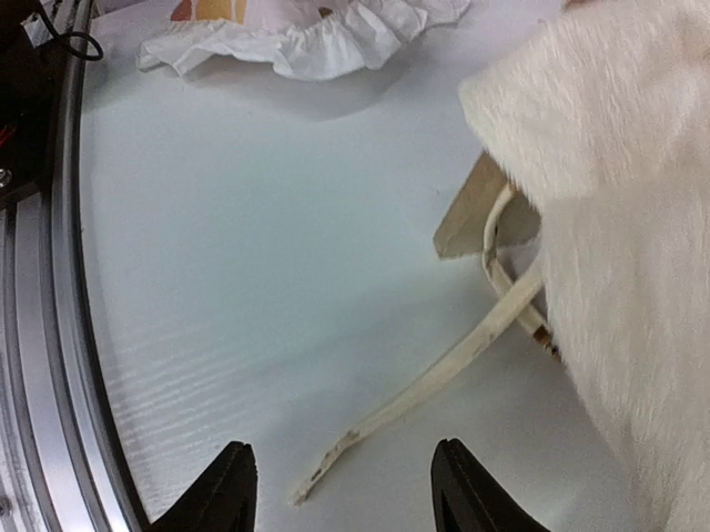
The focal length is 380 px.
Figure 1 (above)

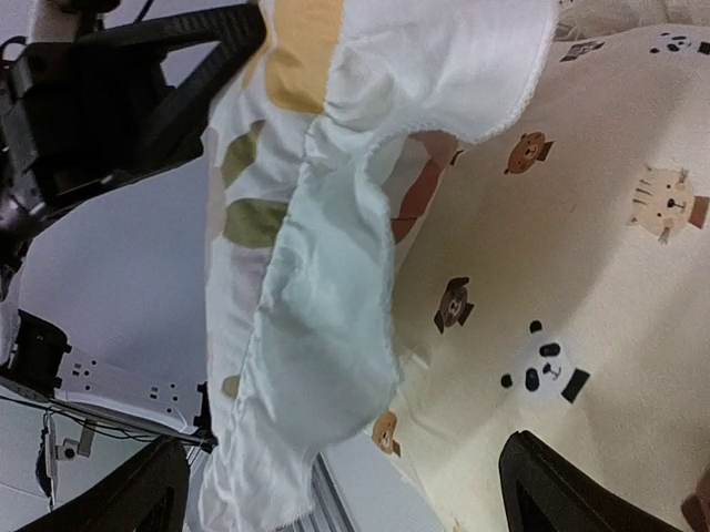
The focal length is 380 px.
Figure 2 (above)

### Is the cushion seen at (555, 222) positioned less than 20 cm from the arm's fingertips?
yes

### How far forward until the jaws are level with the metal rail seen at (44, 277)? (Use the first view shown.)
8.9 cm

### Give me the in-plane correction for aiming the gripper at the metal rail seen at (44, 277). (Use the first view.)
left by 16.9 cm / up by 0.8 cm

